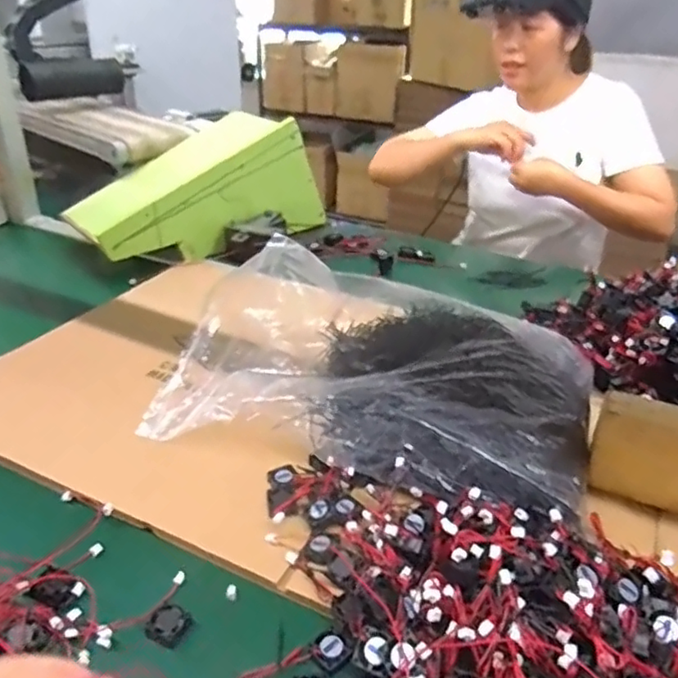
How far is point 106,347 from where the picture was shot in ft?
2.591

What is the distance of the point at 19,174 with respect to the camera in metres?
1.116

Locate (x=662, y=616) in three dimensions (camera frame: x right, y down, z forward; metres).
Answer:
(0.218, 0.187, 0.412)

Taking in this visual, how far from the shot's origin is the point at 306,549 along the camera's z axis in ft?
1.603

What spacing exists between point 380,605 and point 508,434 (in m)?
0.194

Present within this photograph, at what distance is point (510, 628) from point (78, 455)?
1.848 ft

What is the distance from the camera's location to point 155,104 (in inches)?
60.60

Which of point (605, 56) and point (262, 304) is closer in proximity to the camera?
point (262, 304)

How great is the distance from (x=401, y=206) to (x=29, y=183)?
1951 millimetres

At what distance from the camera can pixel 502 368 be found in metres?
0.593

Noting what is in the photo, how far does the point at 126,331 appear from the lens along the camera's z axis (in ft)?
2.673

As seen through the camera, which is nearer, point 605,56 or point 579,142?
point 579,142

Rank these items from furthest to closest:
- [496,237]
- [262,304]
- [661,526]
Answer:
[496,237] → [262,304] → [661,526]

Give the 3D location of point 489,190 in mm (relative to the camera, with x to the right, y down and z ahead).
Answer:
(302, -299, 1232)

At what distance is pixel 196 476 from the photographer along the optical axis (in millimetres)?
782

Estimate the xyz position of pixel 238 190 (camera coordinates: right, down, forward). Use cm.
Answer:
(-16.8, -24.9, 102.7)

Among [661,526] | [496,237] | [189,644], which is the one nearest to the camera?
[189,644]

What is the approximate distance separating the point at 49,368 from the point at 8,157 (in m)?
0.548

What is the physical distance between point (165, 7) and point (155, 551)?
1268 millimetres

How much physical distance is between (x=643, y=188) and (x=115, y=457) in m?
0.982

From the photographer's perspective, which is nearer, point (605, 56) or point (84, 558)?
point (84, 558)

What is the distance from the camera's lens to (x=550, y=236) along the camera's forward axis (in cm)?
119.9

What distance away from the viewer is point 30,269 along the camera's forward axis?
3.651 ft
